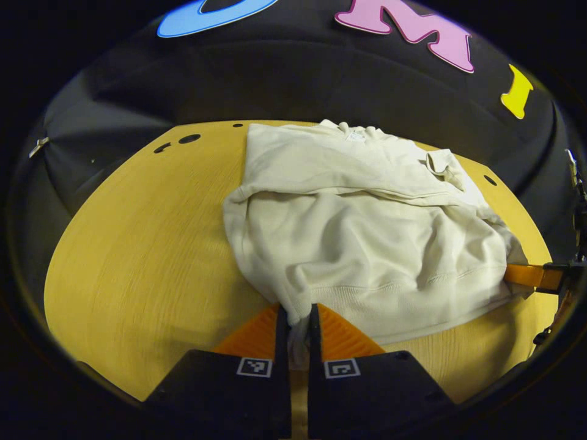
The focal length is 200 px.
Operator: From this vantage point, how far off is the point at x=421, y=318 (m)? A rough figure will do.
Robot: Roughly 0.12 m.
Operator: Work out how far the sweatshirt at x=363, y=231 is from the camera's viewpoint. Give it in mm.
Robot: The sweatshirt at x=363, y=231 sits about 174 mm away.
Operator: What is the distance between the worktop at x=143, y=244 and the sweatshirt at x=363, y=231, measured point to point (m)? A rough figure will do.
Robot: Roughly 0.24 m.
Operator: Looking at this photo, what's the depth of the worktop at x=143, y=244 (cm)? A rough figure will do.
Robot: Around 17 cm.
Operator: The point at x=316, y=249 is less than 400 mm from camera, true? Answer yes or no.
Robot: yes
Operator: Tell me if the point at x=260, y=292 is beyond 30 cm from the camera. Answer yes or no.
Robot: no
